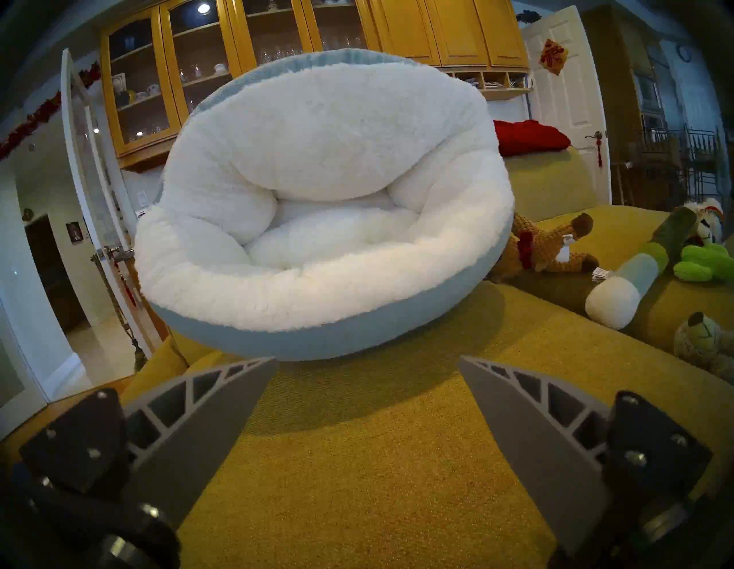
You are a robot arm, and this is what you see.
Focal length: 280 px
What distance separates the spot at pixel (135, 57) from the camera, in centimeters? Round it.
120 cm
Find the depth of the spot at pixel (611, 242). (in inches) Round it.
17 in
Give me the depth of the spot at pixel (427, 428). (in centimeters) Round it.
20 cm
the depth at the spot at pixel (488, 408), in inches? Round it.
4 in
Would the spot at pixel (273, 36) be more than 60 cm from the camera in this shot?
Yes
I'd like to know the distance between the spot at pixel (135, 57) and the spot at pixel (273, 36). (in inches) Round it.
34 in
